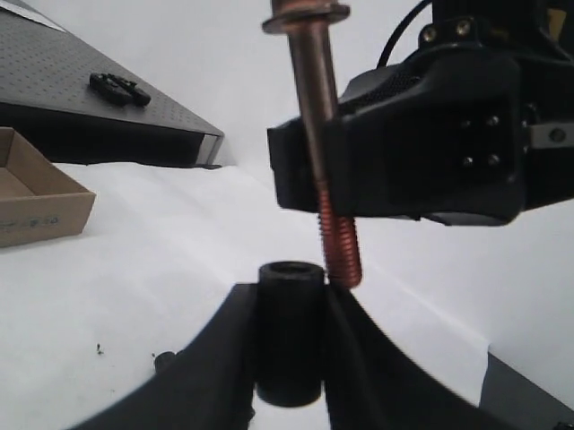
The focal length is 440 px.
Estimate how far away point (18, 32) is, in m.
0.924
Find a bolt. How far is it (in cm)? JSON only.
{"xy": [311, 134], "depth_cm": 10.7}
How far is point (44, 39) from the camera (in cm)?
97.7
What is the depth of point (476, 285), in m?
0.737
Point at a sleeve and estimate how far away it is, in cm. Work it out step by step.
Pixel: (289, 331)
Endpoints: (290, 262), (290, 407)
Span in pixels = 407 − 262 = 145 px
True span ≈ 3.4 cm
Distance from the camera = focal length × true span / span in pixels = 440 × 3.4 / 145 = 10.3 cm
